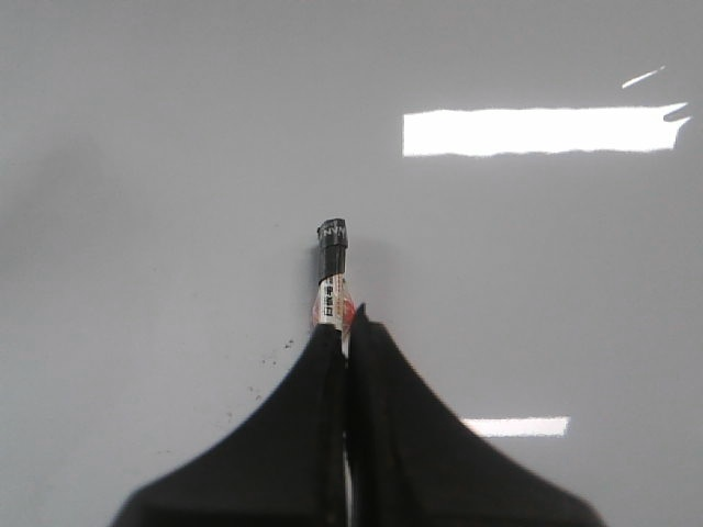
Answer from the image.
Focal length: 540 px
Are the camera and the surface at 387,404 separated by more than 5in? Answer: No
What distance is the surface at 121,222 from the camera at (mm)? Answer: 409mm
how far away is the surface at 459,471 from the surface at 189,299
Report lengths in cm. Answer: 34.6cm
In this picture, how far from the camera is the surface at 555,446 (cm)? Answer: 35.1cm
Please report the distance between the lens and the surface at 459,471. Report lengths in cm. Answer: 6.6cm
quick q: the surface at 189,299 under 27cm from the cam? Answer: No
